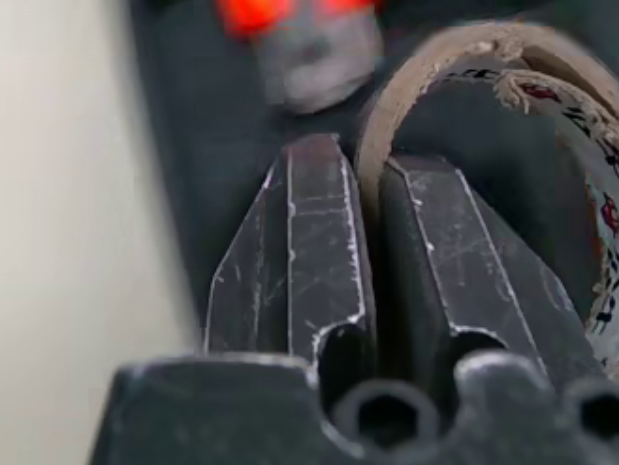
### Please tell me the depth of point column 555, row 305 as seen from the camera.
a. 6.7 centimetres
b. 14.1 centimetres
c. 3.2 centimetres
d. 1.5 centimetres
a.

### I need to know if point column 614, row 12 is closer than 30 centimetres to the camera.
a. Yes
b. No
a.

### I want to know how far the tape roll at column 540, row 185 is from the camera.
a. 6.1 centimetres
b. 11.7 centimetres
b.

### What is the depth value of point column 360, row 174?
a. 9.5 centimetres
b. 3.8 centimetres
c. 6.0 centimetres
a.

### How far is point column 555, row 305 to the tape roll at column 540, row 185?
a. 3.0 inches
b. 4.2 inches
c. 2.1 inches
c.

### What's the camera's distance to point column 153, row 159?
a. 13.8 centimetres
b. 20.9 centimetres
a.

